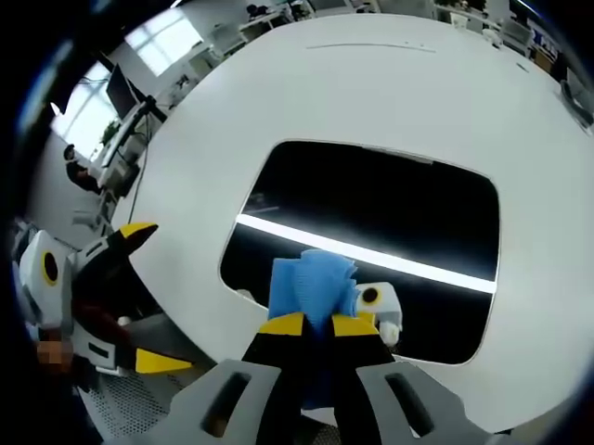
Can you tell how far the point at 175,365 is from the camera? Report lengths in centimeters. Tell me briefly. The point at 175,365 sits about 8.2 centimeters away.
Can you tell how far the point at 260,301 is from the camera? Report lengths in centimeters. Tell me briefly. The point at 260,301 sits about 14.7 centimeters away.
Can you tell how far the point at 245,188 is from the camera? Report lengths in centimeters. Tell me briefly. The point at 245,188 sits about 20.1 centimeters away.
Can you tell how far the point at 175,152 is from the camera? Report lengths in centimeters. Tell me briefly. The point at 175,152 sits about 30.9 centimeters away.
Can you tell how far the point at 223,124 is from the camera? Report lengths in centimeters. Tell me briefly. The point at 223,124 sits about 27.7 centimeters away.
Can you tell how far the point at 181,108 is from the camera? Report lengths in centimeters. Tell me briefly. The point at 181,108 sits about 44.1 centimeters away.
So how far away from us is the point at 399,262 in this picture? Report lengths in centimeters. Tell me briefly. 12.6 centimeters.
